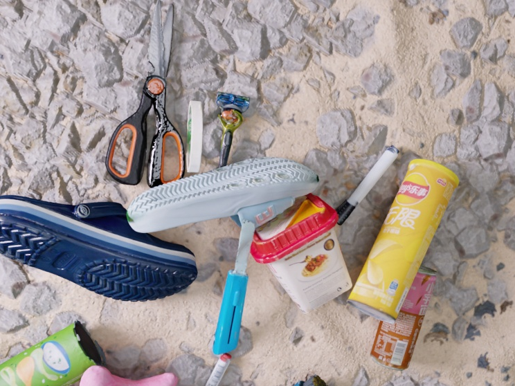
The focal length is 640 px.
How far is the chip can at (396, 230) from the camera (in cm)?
84.1
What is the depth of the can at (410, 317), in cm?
89.4
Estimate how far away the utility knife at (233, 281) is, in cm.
80.2
